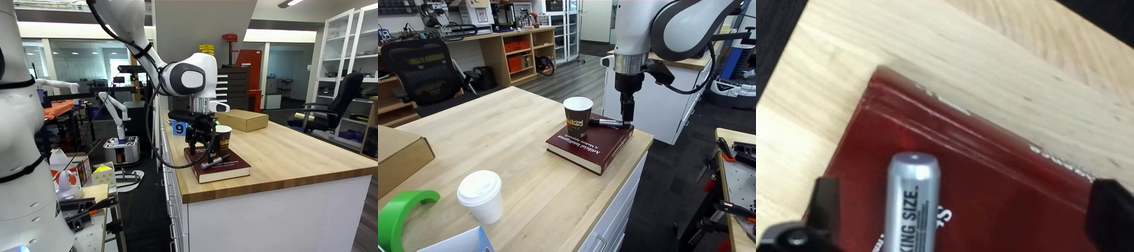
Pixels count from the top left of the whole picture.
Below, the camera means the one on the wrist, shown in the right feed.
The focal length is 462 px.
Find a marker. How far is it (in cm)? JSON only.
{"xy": [911, 221], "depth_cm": 18.4}
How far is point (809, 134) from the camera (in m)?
0.231
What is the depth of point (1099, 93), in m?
0.221
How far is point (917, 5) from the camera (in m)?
0.214
